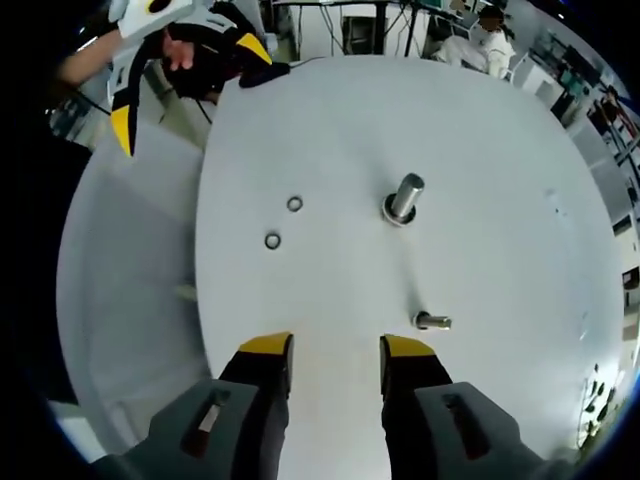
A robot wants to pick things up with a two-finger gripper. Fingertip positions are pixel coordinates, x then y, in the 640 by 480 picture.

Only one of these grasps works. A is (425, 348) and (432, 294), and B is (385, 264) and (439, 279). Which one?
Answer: A

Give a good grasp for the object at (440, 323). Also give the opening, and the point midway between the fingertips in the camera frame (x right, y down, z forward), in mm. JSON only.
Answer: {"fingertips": [[429, 346], [434, 296]], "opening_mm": 43, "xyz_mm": [88, 65, 155]}

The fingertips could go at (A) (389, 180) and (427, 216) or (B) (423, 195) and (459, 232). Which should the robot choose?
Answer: A

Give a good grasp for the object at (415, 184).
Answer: [[379, 188], [430, 210]]

